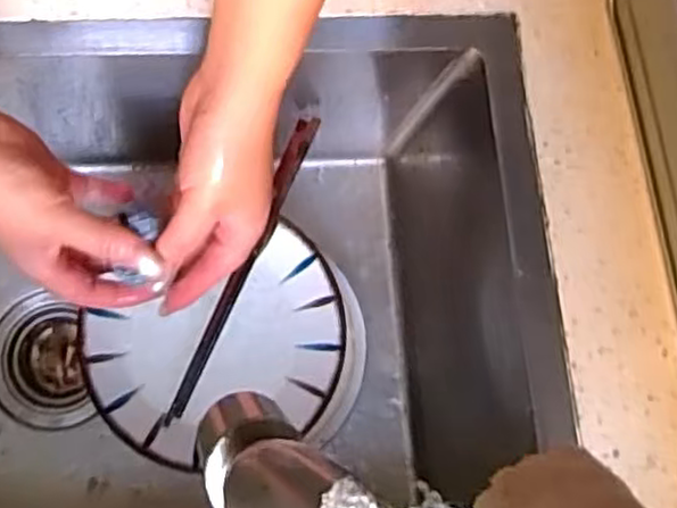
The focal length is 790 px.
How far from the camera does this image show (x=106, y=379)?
568 mm

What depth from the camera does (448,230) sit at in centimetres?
66.4

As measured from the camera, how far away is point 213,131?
1.393 feet

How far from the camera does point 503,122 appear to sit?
0.51 meters

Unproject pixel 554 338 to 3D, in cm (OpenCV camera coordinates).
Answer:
(12.3, 4.7, 49.5)

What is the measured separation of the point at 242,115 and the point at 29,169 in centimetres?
12.2

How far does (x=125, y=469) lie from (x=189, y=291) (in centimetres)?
19.9

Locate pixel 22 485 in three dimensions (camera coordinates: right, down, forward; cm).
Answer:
(-24.7, 18.0, 61.1)

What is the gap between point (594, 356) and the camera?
49.4 cm

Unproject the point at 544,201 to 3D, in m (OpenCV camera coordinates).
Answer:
(0.123, -0.034, 0.505)

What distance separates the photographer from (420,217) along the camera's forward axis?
2.241 feet

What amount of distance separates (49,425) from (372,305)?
28.0cm

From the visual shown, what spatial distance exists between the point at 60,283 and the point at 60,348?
0.738 feet

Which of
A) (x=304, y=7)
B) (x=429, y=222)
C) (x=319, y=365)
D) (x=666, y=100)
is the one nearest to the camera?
(x=304, y=7)

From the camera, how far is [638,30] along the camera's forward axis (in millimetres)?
506

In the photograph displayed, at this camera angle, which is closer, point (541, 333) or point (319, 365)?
point (541, 333)

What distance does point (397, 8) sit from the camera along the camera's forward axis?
509 millimetres

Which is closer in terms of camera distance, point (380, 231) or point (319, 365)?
point (319, 365)

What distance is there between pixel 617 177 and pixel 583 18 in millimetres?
108

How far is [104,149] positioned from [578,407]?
406mm

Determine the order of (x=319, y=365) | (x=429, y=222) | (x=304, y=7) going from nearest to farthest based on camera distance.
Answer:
1. (x=304, y=7)
2. (x=319, y=365)
3. (x=429, y=222)

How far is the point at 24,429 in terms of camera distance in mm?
622

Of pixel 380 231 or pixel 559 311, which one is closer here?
pixel 559 311
